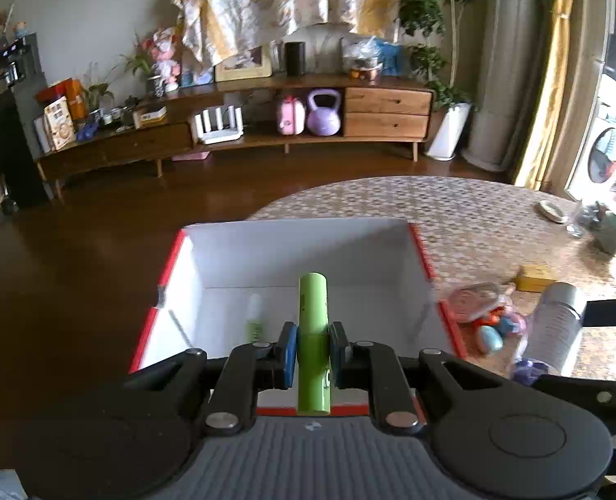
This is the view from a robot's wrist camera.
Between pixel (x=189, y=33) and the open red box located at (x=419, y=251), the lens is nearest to the open red box located at (x=419, y=251).
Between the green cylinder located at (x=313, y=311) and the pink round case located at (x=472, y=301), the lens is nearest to the green cylinder.
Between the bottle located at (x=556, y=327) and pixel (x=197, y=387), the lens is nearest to pixel (x=197, y=387).
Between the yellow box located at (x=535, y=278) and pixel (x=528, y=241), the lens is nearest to the yellow box located at (x=535, y=278).
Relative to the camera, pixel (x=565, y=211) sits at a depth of 56.5 centimetres.
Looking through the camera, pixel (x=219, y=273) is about 39.4 centimetres away.
